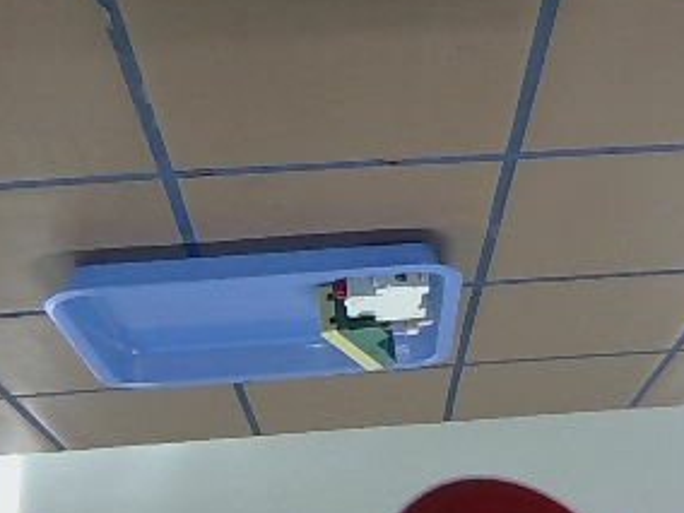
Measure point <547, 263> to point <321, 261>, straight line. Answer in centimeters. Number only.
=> 20.9
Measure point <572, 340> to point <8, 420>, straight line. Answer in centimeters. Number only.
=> 62.7
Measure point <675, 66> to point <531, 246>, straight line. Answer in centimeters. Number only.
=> 27.6
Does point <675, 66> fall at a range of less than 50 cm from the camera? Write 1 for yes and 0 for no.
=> 0
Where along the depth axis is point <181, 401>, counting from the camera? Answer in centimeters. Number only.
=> 126.3
